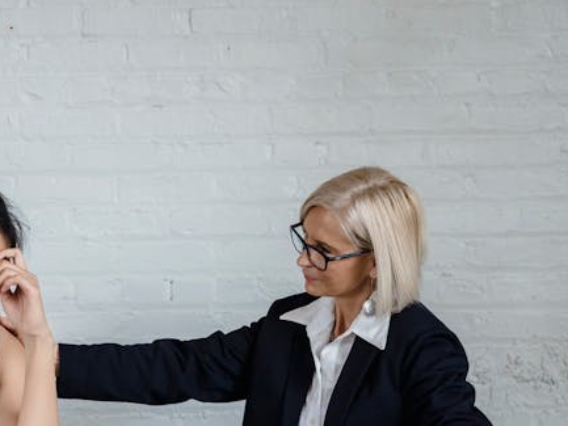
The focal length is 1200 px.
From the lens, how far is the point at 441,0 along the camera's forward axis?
11.4 ft

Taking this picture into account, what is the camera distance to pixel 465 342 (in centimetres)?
347

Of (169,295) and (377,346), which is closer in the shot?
(377,346)

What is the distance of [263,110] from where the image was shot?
3.41 metres

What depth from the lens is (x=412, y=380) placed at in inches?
101

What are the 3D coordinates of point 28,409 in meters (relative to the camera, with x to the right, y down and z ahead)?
(-0.51, 0.40, 2.37)

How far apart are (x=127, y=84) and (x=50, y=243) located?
50 cm

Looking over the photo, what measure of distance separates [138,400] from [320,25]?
1.23 meters

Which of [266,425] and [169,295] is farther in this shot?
[169,295]

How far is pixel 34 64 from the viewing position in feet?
11.0

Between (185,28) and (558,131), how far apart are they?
1.10m

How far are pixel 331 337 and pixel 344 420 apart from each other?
0.83ft

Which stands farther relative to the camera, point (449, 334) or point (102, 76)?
point (102, 76)

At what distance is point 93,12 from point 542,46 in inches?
50.6

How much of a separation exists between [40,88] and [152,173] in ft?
1.32

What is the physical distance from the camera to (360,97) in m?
3.44

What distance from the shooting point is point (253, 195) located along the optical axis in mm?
3407

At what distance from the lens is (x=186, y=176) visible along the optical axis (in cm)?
339

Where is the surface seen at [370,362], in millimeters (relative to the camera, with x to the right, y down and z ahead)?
(187, 323, 2594)

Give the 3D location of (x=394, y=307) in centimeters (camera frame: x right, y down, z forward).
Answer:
(24, 21, 266)

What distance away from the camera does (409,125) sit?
3448mm
